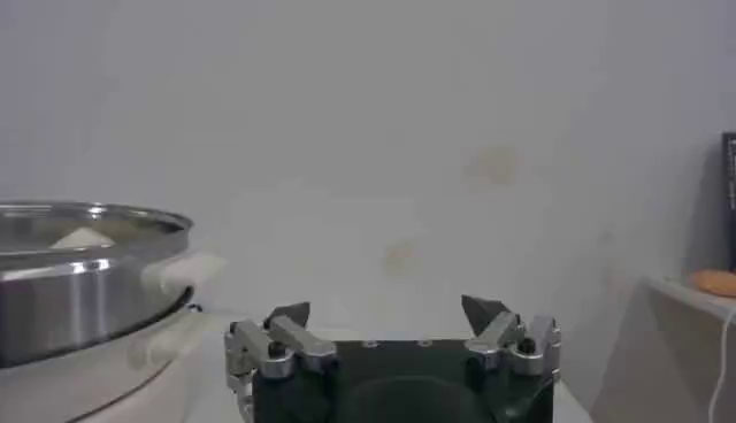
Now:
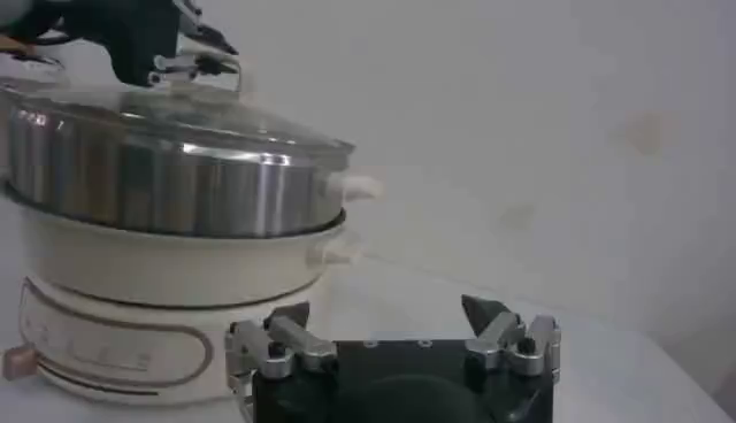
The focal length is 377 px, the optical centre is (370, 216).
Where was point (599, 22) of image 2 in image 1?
[438, 74]
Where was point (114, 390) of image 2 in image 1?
out of view
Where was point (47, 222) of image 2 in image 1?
out of view
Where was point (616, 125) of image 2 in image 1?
[471, 163]
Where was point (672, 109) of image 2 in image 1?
[512, 144]
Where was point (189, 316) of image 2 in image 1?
out of view
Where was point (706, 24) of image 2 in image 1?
[522, 72]
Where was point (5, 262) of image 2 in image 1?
out of view
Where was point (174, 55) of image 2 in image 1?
out of view
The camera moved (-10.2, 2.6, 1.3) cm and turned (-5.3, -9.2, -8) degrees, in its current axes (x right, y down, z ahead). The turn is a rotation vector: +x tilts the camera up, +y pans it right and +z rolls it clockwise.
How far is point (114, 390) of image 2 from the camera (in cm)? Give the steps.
In image 1: out of view, so can't triangulate
Depth by eye ≈ 27.9 cm
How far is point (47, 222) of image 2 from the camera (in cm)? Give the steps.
In image 1: out of view, so can't triangulate
Depth by eye ≈ 24.8 cm
